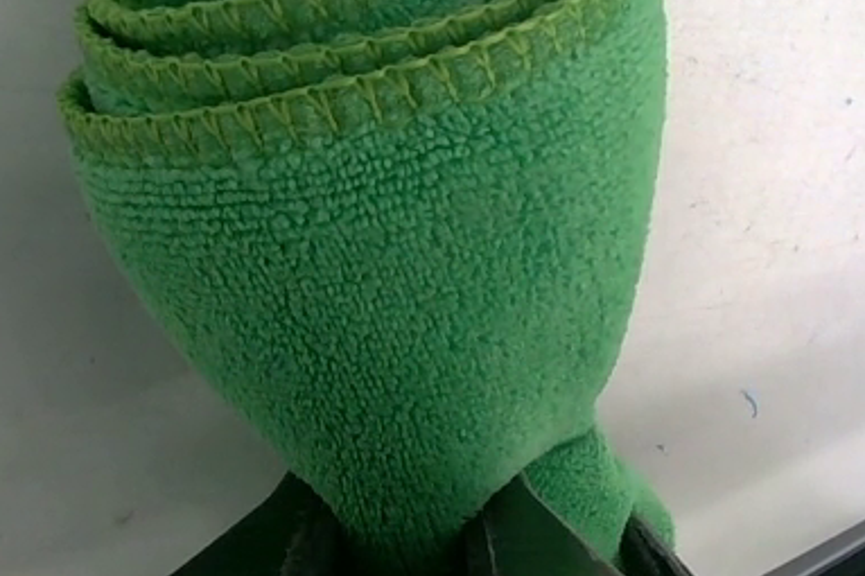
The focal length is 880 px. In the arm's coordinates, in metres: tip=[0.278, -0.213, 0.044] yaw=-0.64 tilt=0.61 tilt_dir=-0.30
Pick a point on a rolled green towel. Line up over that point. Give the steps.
Rolled green towel: pixel (389, 184)
Going straight down, the gripper lands at: (325, 314)
Gap right in the image ≈ -0.019 m, after correcting for the viewing angle (in raw pixels, the point is right of the landing spot)
Gap up in the image ≈ 0.067 m
Image right, in the arm's axes = (cos(yaw), sin(yaw)) = (cos(-0.64), sin(-0.64)) = (0.802, -0.597)
Image up, in the arm's axes = (-sin(yaw), cos(yaw)) = (0.597, 0.802)
Move = gap right × image right + gap up × image up = -0.019 × (0.802, -0.597) + 0.067 × (0.597, 0.802) = (0.025, 0.065) m
New position = tip + move = (0.278, -0.213) + (0.025, 0.065) = (0.303, -0.148) m
Distance to move = √(0.025² + 0.065²) = 0.070 m
Lined up to begin with (within 0.02 m)? 0.070 ≥ 0.02, so no
